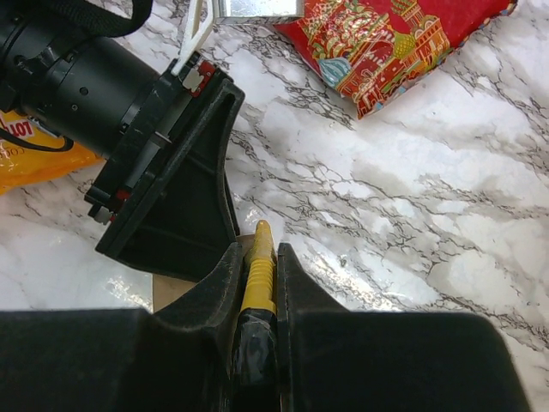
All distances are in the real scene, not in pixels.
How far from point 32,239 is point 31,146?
0.298 ft

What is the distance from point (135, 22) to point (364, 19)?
0.19 m

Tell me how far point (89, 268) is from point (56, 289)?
1.21 inches

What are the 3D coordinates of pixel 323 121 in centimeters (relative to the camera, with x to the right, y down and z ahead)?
(4.2, -7.7, 30.1)

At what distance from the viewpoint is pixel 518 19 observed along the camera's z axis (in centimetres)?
32.7

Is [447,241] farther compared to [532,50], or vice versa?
[532,50]

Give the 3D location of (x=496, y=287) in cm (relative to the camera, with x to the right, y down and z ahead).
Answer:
(19.0, 6.9, 28.8)

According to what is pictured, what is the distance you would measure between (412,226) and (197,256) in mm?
194

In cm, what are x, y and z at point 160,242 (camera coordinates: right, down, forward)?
(-5.9, 1.8, 17.2)

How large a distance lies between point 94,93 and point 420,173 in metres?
0.26

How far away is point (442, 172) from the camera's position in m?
0.30

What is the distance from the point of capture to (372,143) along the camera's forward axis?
0.30 metres

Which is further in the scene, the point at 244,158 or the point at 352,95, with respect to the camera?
the point at 244,158

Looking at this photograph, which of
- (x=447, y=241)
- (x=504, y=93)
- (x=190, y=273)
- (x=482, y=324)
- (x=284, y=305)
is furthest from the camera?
(x=504, y=93)

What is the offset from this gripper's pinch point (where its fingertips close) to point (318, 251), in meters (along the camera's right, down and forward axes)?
(0.041, 0.018, 0.135)

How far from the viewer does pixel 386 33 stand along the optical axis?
263 mm

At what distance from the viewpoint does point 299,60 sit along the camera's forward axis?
308mm

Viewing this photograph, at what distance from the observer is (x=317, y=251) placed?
28.4 cm

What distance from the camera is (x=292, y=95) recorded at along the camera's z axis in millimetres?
303

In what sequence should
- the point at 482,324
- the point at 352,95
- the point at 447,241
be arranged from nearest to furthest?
1. the point at 482,324
2. the point at 352,95
3. the point at 447,241

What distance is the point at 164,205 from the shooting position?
6.44 inches

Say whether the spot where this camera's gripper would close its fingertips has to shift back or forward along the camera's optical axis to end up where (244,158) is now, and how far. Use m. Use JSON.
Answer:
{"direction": "forward", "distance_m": 0.144}

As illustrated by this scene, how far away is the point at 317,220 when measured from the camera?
288 mm

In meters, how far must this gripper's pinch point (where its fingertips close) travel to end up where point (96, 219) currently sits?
0.09

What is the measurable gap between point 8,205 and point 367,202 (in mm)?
303

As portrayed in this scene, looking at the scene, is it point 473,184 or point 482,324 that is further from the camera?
point 473,184

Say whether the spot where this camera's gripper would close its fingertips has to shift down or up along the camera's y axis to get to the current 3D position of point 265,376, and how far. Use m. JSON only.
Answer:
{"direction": "down", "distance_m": 0.017}
